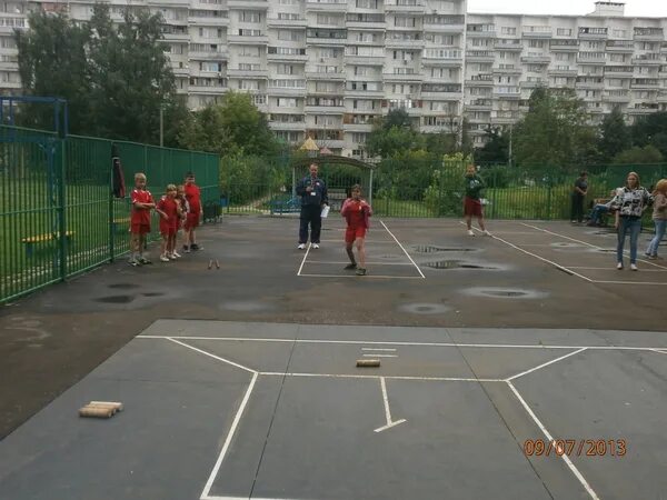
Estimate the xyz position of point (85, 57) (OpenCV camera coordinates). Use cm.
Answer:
(-2363, -1835, 6384)

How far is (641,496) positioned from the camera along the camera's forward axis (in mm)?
4207

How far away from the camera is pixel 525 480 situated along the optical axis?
14.5ft

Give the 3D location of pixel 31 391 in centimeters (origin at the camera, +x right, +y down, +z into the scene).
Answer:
(-266, 125, 592)

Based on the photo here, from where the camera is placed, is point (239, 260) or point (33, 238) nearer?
point (33, 238)

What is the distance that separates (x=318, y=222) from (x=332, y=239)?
105 inches

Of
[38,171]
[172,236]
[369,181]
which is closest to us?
[38,171]

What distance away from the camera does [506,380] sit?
6.54 metres

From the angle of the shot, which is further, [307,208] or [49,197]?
[307,208]

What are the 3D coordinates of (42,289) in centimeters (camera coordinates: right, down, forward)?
(-456, 62, 1053)

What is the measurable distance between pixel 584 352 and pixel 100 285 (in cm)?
764

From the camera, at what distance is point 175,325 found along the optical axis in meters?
8.55

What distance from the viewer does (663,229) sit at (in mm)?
15398

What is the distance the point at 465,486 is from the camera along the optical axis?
4320mm

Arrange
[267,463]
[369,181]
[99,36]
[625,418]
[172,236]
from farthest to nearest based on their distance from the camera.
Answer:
[99,36] → [369,181] → [172,236] → [625,418] → [267,463]

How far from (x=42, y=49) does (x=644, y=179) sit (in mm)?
57211

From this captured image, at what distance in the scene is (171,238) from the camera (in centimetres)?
1418

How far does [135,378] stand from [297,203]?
2288 cm

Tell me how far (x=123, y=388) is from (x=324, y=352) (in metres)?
2.23

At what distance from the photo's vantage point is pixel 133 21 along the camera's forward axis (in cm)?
6431

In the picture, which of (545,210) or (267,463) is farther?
(545,210)

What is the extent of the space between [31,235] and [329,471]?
767cm

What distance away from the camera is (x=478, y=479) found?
174 inches
